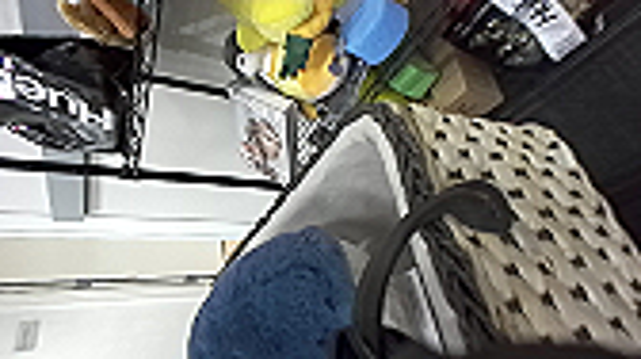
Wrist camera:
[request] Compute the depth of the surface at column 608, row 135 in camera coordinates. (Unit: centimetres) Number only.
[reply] 79.9
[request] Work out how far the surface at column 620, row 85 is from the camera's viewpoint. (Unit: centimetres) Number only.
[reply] 78.8
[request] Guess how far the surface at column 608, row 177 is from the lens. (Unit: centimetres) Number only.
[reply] 79.0
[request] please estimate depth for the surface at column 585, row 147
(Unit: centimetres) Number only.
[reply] 83.6
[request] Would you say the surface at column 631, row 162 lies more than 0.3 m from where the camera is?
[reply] Yes
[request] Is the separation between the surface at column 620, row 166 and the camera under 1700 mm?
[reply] Yes
